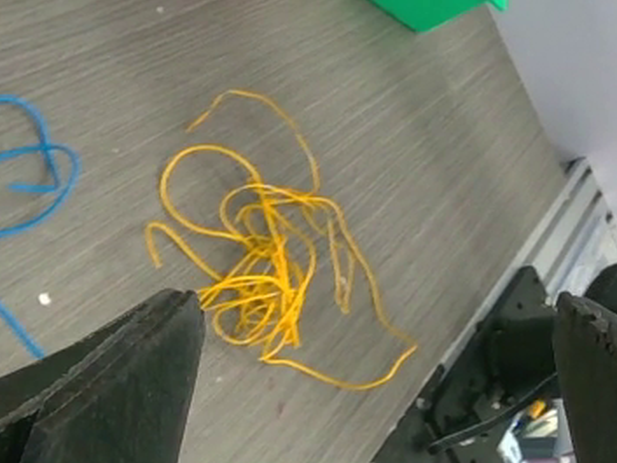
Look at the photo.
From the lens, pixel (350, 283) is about 44.2 cm away.
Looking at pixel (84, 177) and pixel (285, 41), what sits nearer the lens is pixel (84, 177).
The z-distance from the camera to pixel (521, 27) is 69.2 cm.
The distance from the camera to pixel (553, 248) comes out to 64.1 cm.
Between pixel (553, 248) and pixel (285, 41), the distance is 34.4 cm.
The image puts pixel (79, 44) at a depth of 35.2 cm.
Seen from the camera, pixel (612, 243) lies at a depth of 72.6 cm.
